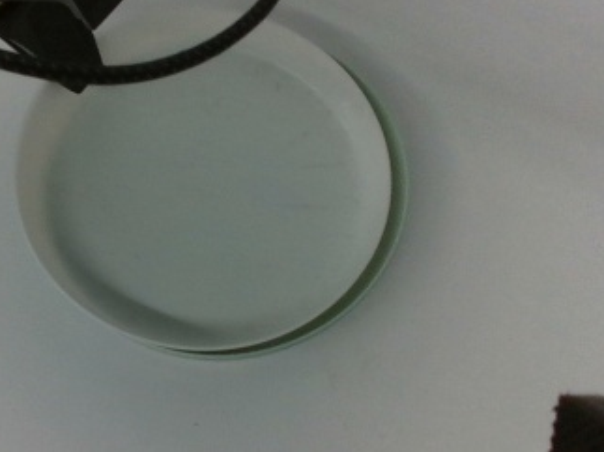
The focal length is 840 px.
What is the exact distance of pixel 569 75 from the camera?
47.5 centimetres

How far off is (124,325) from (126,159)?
98 mm

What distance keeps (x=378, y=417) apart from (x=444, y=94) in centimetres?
17.9

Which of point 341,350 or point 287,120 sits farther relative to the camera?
point 287,120

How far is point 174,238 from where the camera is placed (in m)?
0.431

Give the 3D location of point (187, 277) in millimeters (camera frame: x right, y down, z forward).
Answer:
(-57, 26, 422)

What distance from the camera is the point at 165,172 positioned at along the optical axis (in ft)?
1.465

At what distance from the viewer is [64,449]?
0.387m

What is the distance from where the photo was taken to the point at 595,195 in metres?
0.446

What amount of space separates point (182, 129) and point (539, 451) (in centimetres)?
23.7

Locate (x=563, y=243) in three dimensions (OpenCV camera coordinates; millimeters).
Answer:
(125, 9, 435)

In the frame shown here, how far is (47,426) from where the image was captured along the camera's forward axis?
391 mm

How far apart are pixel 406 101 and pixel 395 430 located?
0.177 m

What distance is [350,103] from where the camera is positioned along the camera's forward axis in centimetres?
46.1

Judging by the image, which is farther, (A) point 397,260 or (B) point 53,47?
(A) point 397,260

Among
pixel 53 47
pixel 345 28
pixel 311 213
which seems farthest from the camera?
pixel 345 28

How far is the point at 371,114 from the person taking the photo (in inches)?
17.95

